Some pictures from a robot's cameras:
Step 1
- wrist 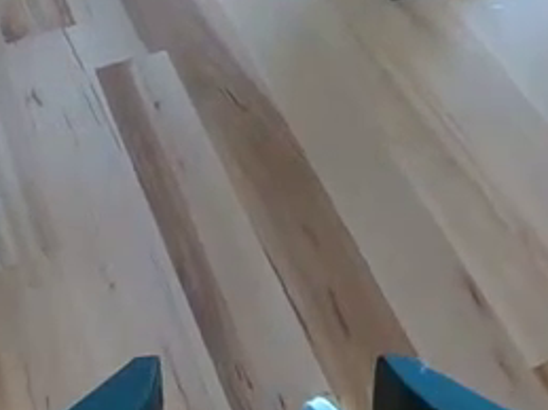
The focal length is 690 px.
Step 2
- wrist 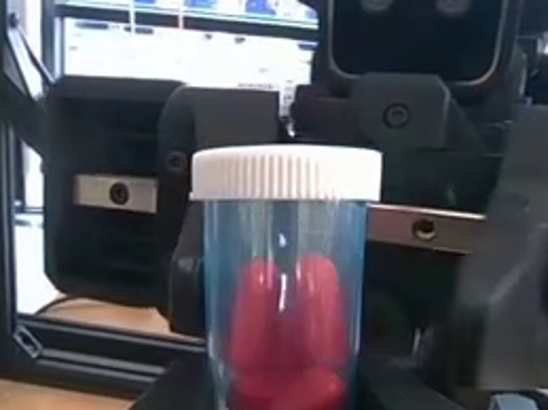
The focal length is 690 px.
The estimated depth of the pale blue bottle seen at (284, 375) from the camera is 0.09 m.
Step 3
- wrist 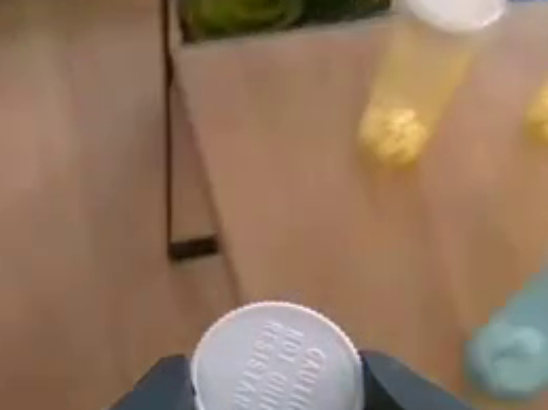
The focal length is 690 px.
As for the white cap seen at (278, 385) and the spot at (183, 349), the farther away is the spot at (183, 349).
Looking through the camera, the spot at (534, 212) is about 0.23 m away.
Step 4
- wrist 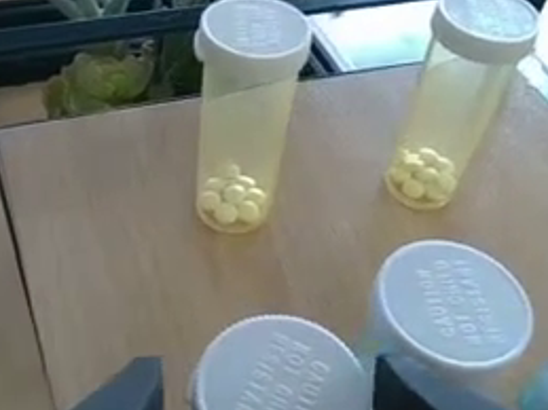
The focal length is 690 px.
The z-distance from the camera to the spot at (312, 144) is 0.23 m.
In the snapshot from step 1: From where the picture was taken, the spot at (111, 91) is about 0.39 m away.
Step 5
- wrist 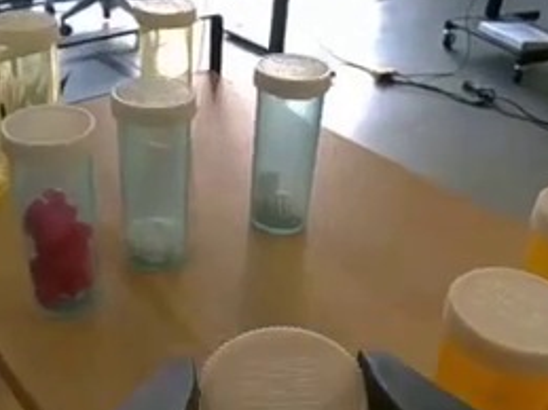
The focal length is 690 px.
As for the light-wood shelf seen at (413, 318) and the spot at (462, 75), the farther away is the spot at (462, 75).
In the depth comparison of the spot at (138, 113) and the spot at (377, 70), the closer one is the spot at (138, 113).
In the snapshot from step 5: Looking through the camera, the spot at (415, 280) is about 0.24 m away.
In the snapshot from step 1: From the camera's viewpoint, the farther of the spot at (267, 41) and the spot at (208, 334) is the spot at (267, 41).
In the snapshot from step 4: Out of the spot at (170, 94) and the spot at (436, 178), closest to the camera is the spot at (436, 178).
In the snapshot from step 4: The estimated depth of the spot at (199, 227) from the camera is 0.20 m.
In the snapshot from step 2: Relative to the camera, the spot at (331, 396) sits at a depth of 0.09 m.
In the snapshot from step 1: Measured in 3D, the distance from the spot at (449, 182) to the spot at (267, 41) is 0.14 m.
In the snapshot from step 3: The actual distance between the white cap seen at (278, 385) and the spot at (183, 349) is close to 0.25 m.
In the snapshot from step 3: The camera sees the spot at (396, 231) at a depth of 0.22 m.
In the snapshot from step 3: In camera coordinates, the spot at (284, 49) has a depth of 0.25 m.
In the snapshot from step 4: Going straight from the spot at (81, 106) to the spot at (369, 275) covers 0.20 m.
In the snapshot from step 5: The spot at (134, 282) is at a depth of 0.23 m.
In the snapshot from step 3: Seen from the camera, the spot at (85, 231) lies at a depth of 0.37 m.
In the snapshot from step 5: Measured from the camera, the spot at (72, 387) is 0.18 m away.
